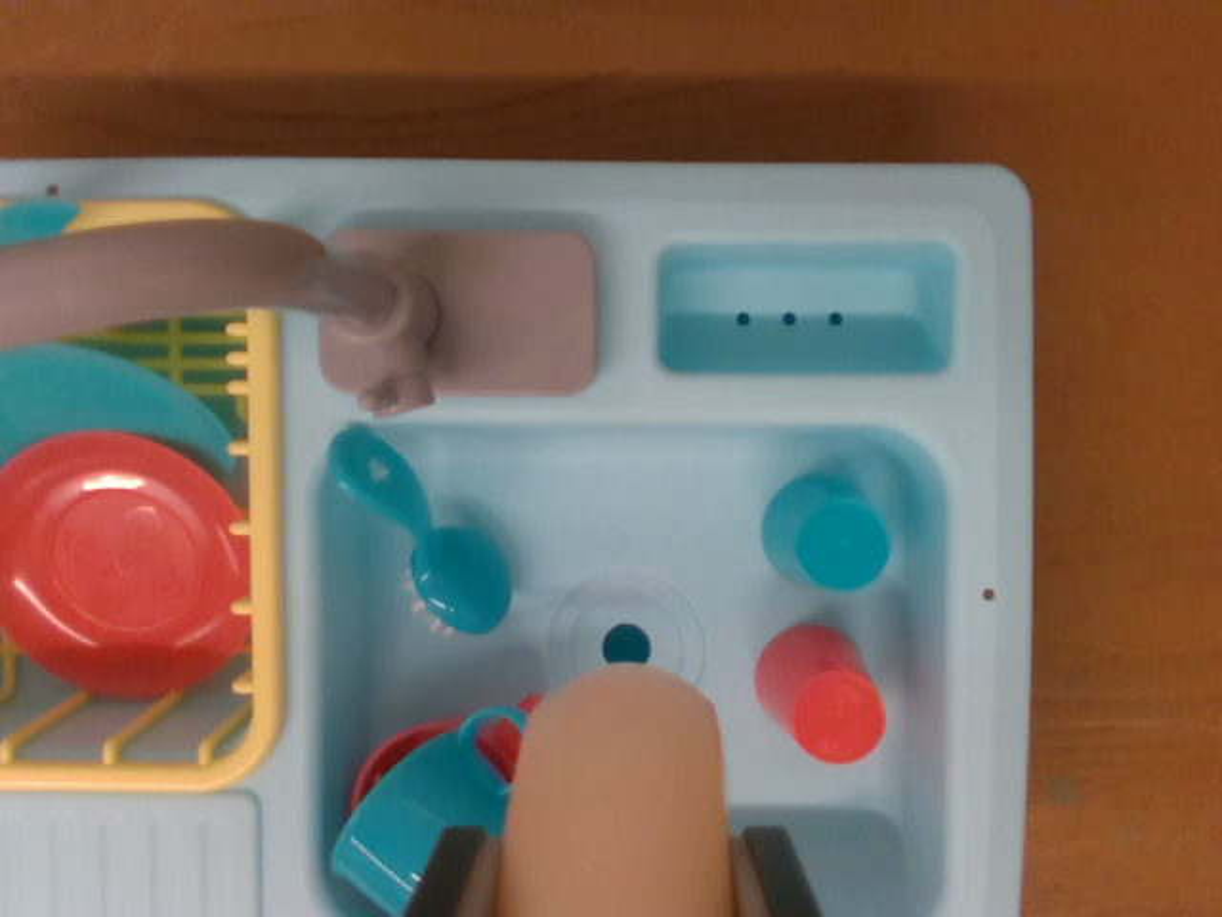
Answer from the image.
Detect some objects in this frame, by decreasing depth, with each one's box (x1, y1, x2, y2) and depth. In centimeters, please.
red plate: [0, 432, 250, 697]; 41.6 cm
toy sink: [0, 160, 1031, 917]; 40.5 cm
yellow dish rack: [0, 201, 284, 791]; 39.0 cm
red cup: [349, 693, 542, 812]; 37.9 cm
blue plate: [0, 344, 235, 478]; 37.6 cm
red cup: [756, 625, 886, 764]; 37.6 cm
blue cup: [762, 474, 892, 590]; 37.3 cm
blue cup: [330, 707, 527, 915]; 35.6 cm
brown toy faucet: [0, 220, 439, 416]; 30.1 cm

